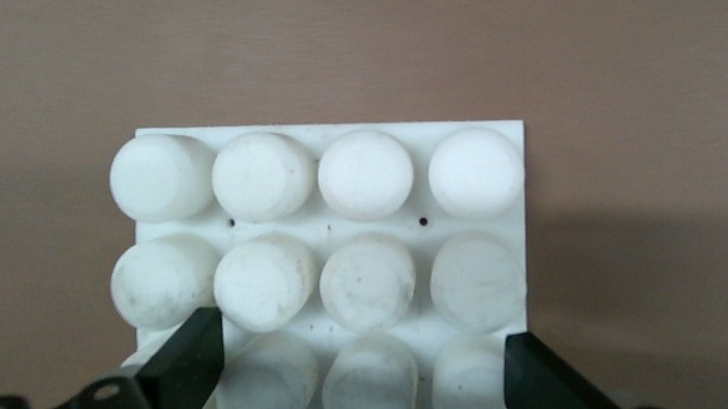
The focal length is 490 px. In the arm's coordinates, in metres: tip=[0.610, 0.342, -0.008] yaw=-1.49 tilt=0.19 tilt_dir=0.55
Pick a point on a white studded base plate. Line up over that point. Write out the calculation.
White studded base plate: at (377, 217)
Spot straight below the gripper: (374, 319)
Offset right in the image ≈ 0.005 m
Offset up in the image ≈ 0.037 m
Image right, in the arm's axes = (cos(yaw), sin(yaw)) = (cos(-1.49), sin(-1.49)) = (0.081, -0.997)
Image up, in the arm's axes = (-sin(yaw), cos(yaw)) = (0.997, 0.081)
Move = offset right × image right + offset up × image up = 0.005 × (0.081, -0.997) + 0.037 × (0.997, 0.081) = (0.037, -0.002) m
Target = tip + move = (0.610, 0.342) + (0.037, -0.002) = (0.647, 0.340) m
Distance to move = √(0.037² + (-0.002)²) = 0.037 m
Lined up before the move (within 0.02 m)? 0.037 ≥ 0.02, so no
